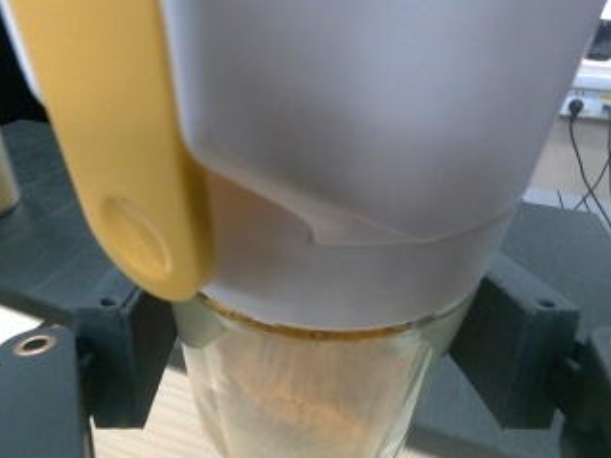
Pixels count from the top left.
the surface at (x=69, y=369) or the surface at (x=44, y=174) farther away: the surface at (x=44, y=174)
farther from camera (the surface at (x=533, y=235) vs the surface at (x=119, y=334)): the surface at (x=533, y=235)
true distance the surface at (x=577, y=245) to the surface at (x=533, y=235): 2.6 cm
